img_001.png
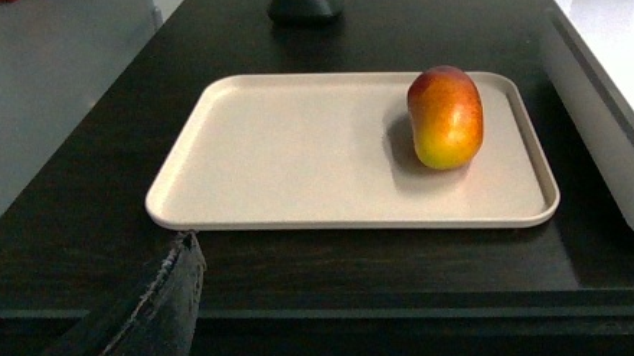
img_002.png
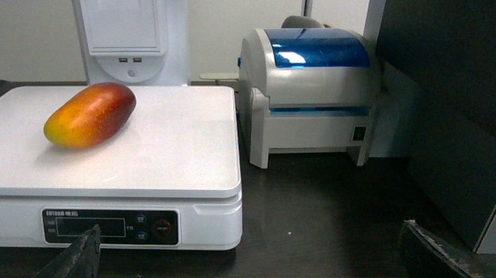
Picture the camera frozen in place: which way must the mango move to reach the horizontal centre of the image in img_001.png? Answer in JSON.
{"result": "left"}

